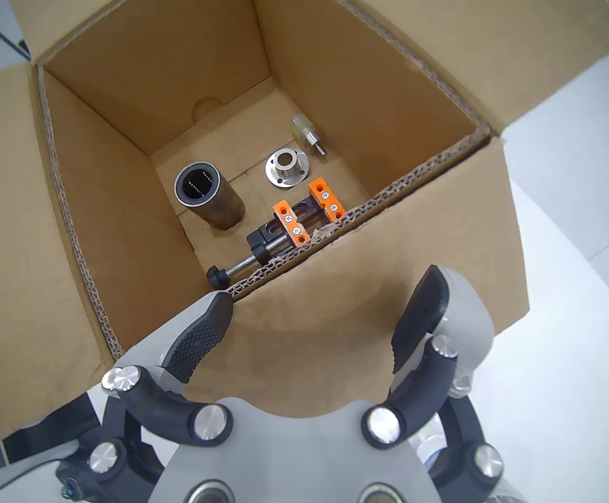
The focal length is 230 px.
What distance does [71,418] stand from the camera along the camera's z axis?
510 mm

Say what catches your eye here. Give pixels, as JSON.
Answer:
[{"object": "dark metal cylinder", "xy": [208, 195]}, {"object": "silver flange", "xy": [286, 167]}, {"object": "small white-and-silver plug", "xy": [306, 134]}, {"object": "open cardboard box", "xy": [119, 95]}]

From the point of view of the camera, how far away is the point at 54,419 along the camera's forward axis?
0.483 meters
